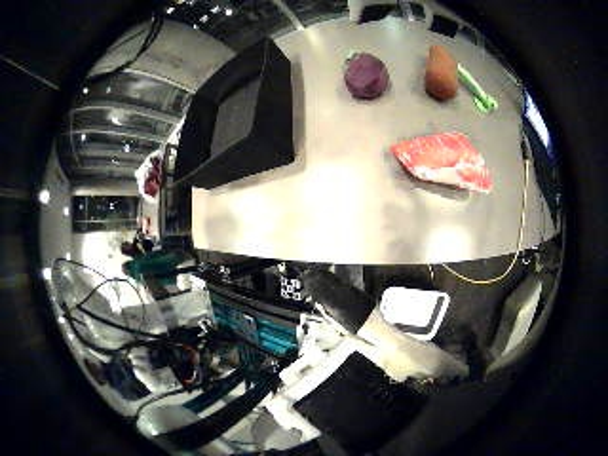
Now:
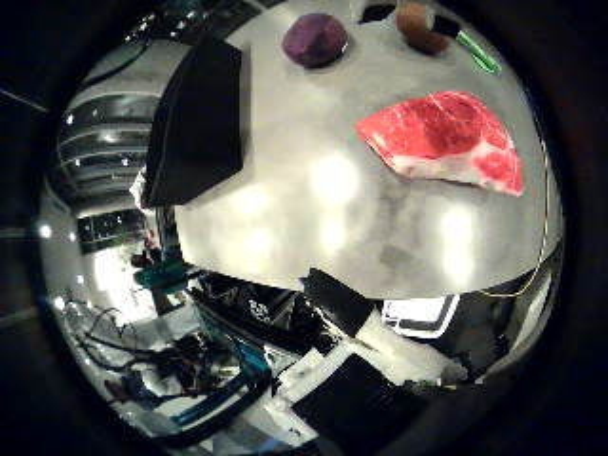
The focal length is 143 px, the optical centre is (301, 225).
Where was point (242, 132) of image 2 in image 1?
[295, 132]
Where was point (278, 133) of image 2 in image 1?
[330, 140]
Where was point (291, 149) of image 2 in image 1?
[341, 153]
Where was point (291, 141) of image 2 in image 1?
[341, 148]
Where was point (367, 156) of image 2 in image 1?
[395, 166]
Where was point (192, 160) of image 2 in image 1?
[266, 142]
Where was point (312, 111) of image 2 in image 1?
[359, 130]
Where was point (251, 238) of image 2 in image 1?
[294, 219]
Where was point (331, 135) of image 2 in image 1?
[372, 149]
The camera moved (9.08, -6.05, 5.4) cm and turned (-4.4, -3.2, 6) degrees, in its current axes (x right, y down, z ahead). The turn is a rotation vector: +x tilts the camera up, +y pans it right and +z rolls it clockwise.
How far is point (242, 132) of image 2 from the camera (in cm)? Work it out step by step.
In image 1: (295, 132)
Lens distortion: too large to triangulate
Depth ~ 23.2 cm
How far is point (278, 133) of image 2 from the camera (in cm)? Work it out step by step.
In image 1: (330, 140)
Lens distortion: too large to triangulate
Depth ~ 19.6 cm
